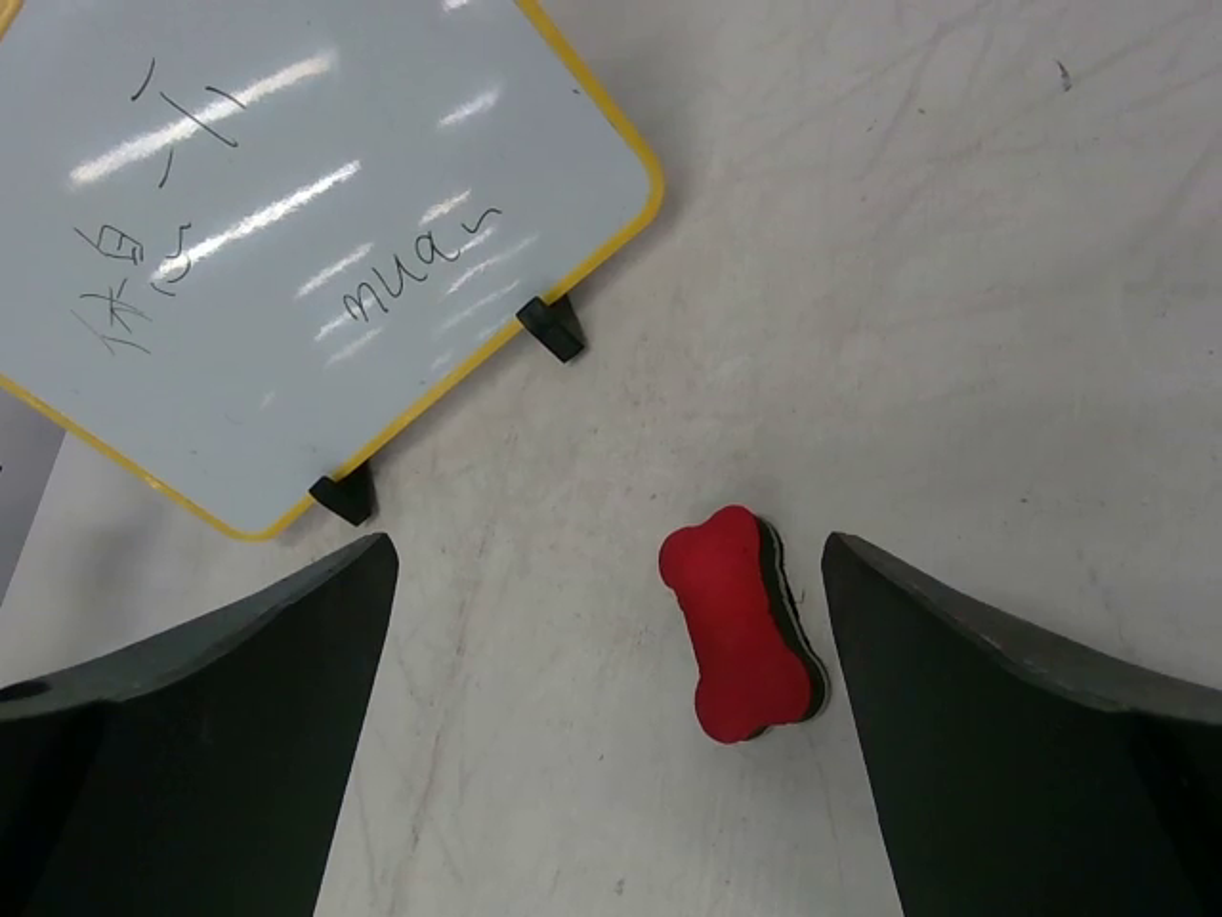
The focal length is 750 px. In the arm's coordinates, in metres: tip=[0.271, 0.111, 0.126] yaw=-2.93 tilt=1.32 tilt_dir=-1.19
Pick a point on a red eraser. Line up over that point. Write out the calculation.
Red eraser: pixel (722, 564)
Where the gripper would land: (800, 629)
Offset right in the image ≈ -0.020 m
Offset up in the image ≈ 0.022 m
Image right, in the arm's axes = (cos(yaw), sin(yaw)) = (cos(-2.93), sin(-2.93)) = (-0.978, -0.210)
Image up, in the arm's axes = (-sin(yaw), cos(yaw)) = (0.210, -0.978)
Move = offset right × image right + offset up × image up = -0.020 × (-0.978, -0.210) + 0.022 × (0.210, -0.978) = (0.024, -0.017) m
Target = tip + move = (0.271, 0.111) + (0.024, -0.017) = (0.295, 0.094) m
Length of the move = √(0.024² + (-0.017)²) = 0.029 m
Lined up to begin with (within 0.02 m)? 0.029 ≥ 0.02, so no
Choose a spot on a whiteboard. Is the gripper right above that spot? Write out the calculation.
Whiteboard: pixel (281, 211)
Where the gripper would land: (800, 629)
Offset right in the image ≈ -0.163 m
Offset up in the image ≈ 0.172 m
Image right, in the arm's axes = (cos(yaw), sin(yaw)) = (cos(-2.93), sin(-2.93)) = (-0.978, -0.210)
Image up, in the arm's axes = (-sin(yaw), cos(yaw)) = (0.210, -0.978)
Move = offset right × image right + offset up × image up = -0.163 × (-0.978, -0.210) + 0.172 × (0.210, -0.978) = (0.196, -0.134) m
Target = tip + move = (0.271, 0.111) + (0.196, -0.134) = (0.467, -0.023) m
Length of the move = √(0.196² + (-0.134)²) = 0.237 m
Lined up (within 0.02 m)? 0.237 ≥ 0.02, so no
